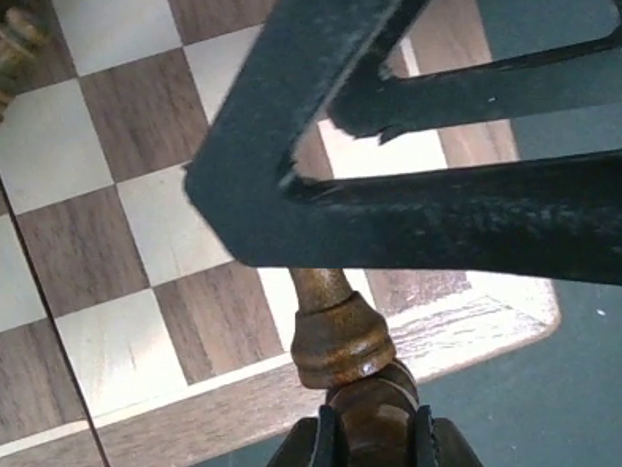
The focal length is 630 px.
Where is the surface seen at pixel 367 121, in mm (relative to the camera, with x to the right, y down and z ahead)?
(12, -23, 129)

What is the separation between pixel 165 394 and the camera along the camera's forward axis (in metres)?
0.185

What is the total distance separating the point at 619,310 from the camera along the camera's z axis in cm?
21.3

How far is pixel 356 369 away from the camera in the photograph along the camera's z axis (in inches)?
3.85

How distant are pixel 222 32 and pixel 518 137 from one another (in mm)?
102

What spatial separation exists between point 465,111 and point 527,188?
0.206 feet

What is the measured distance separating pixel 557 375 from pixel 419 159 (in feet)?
0.318

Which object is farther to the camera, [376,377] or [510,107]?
[510,107]

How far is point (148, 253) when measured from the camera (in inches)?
7.16

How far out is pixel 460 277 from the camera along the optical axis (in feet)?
0.610

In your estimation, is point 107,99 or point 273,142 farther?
point 107,99

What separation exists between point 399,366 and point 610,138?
5.80 inches

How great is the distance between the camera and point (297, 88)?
0.224 ft

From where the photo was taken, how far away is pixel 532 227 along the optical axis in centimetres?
6.2

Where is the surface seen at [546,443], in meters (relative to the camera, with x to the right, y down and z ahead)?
(0.085, 0.076, 0.216)

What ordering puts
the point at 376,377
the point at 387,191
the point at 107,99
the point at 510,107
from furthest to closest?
the point at 107,99 → the point at 510,107 → the point at 376,377 → the point at 387,191

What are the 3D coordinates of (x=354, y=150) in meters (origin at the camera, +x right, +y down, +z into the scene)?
(0.013, -0.024, 0.182)

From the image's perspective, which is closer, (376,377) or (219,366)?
(376,377)

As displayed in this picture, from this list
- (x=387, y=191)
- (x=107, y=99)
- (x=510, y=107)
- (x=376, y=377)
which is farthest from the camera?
(x=107, y=99)

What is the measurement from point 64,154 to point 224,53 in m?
0.052

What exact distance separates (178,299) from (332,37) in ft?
0.436

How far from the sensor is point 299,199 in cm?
7.7

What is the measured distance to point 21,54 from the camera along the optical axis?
0.167m
